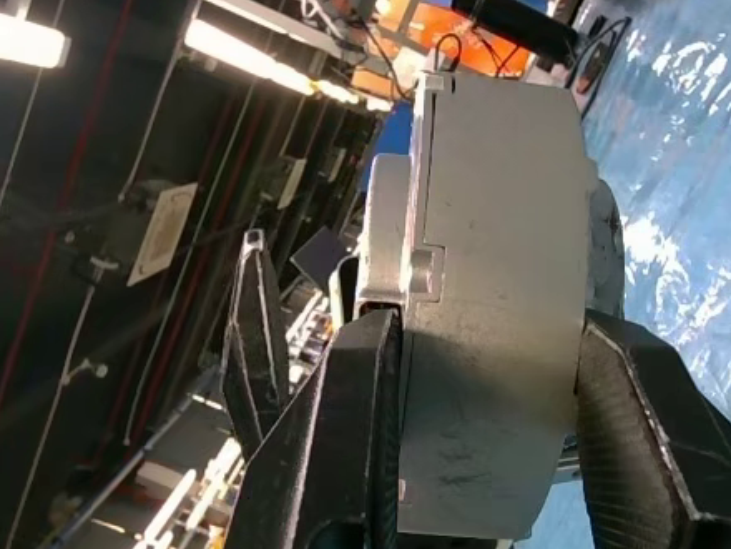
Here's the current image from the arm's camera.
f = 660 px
- the point at (x=672, y=158) z-depth (m): 0.51
- camera-nearest of the point at (x=691, y=223) and the housing at (x=500, y=310): housing at (x=500, y=310)
- the point at (x=585, y=440) camera depth (m): 0.08
- distance the point at (x=691, y=223) to the point at (x=429, y=508) (m): 0.39
- distant one of the point at (x=387, y=380), the point at (x=600, y=47): point at (x=600, y=47)
- the point at (x=449, y=446) depth value (m): 0.10
- the point at (x=387, y=380) → the housing at (x=500, y=310) length (m): 0.02
